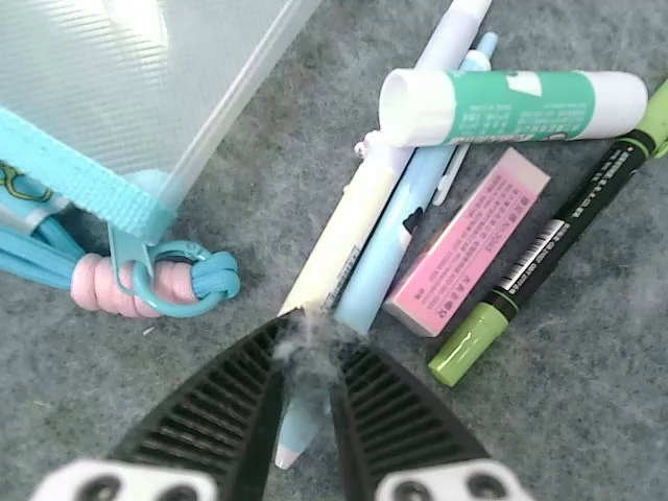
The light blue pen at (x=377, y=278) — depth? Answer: 13.6 centimeters
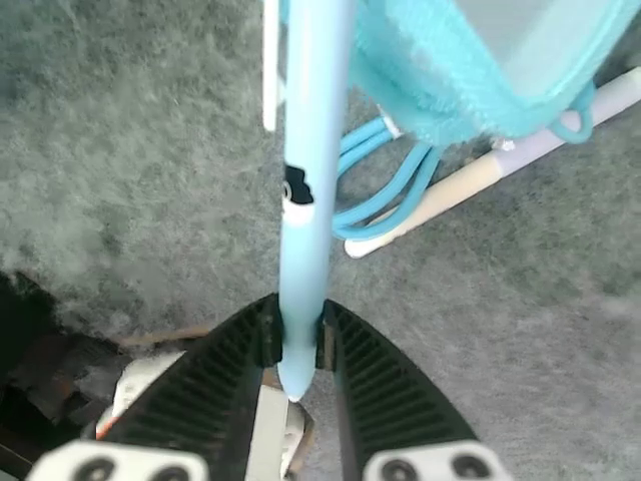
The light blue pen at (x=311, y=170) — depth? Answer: 10.4 centimeters
